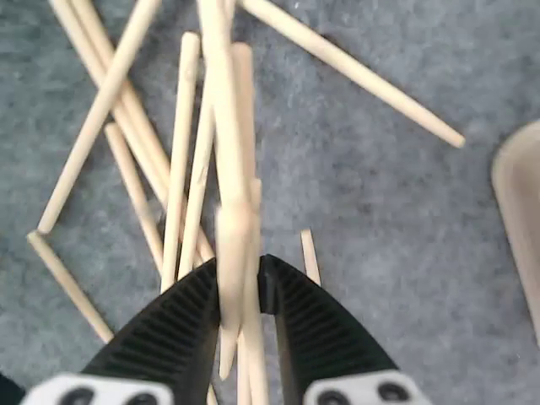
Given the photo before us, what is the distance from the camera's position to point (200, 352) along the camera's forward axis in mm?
90

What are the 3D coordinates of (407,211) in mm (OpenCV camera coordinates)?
(56, 4, 166)

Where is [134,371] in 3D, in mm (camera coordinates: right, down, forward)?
(-30, 35, 80)

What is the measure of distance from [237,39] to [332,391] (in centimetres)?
11.2

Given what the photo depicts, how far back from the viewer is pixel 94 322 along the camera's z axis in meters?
0.199

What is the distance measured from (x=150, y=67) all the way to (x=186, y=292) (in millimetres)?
82

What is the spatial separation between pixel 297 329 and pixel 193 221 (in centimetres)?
8.3

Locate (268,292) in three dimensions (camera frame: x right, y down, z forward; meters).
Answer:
(-0.003, 0.028, 0.118)

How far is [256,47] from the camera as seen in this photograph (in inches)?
5.27

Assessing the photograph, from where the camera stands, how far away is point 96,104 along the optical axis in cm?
14.0

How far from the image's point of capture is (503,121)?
0.145 metres

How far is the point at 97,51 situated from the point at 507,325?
0.741 ft

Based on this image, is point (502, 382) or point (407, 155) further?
point (502, 382)

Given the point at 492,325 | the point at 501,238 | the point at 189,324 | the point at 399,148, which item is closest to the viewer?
the point at 189,324

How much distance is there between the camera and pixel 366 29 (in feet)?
0.432

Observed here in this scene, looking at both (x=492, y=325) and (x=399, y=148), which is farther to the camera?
(x=492, y=325)

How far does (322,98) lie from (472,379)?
18.7 centimetres

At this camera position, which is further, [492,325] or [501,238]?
[492,325]

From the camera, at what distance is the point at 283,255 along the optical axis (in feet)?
0.582

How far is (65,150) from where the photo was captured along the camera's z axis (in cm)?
15.3

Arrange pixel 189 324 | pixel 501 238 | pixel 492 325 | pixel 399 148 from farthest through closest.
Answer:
pixel 492 325 → pixel 501 238 → pixel 399 148 → pixel 189 324

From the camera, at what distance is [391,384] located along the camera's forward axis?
0.076 metres

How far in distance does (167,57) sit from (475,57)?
0.359 feet
